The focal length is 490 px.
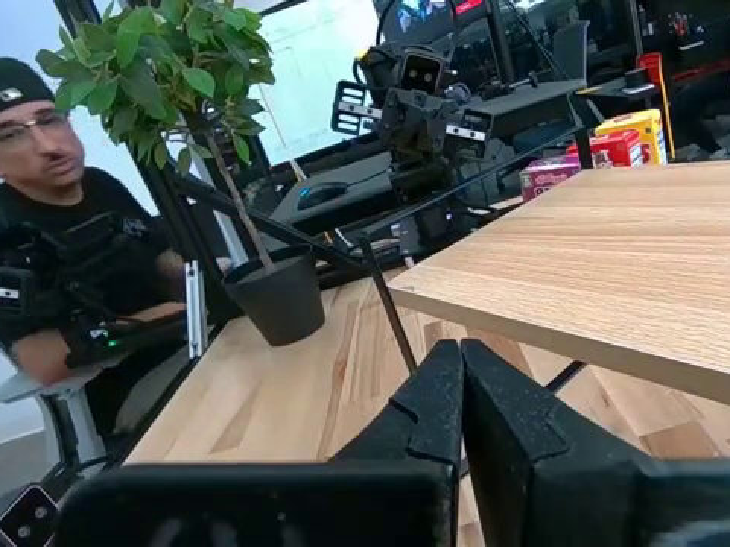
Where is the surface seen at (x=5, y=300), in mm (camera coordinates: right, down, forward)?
(-460, 34, 686)

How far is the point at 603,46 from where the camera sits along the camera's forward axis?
9.459 feet

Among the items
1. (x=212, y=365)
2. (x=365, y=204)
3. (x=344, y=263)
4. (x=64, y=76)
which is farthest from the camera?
(x=365, y=204)

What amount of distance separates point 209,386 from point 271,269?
158 millimetres

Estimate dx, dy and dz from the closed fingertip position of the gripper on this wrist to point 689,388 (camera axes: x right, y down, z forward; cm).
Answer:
(7.4, 1.6, 3.0)

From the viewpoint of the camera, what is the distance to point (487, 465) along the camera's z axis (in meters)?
0.078

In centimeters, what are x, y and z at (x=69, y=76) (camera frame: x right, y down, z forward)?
(-28.6, -19.2, 51.1)

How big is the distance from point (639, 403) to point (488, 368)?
0.989 ft

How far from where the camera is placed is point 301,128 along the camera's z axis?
3186 mm

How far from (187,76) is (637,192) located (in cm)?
43.8

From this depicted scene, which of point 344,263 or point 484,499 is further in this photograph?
point 344,263

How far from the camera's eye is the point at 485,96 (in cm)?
136.3

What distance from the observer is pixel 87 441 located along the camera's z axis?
0.590 meters

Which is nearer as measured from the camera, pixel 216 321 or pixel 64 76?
pixel 64 76

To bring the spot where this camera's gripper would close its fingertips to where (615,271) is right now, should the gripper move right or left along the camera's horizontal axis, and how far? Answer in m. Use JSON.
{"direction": "right", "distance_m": 0.084}

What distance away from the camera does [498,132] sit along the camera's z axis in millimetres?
1089

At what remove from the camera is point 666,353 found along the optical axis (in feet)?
0.468

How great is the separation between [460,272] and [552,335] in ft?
0.286

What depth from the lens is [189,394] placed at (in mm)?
605

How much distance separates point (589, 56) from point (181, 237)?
9.805 feet

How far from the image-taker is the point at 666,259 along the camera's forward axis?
0.635ft

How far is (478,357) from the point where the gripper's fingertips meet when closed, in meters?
0.016

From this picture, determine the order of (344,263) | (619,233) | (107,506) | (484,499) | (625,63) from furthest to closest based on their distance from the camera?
(625,63) > (344,263) > (619,233) > (484,499) > (107,506)

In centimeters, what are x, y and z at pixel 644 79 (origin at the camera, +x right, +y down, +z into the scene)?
(131.1, -91.4, 218.7)

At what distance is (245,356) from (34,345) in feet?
1.426

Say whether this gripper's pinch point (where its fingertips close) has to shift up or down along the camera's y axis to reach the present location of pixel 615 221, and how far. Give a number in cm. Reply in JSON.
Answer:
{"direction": "up", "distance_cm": 4.6}

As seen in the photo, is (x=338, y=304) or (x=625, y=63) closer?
(x=338, y=304)
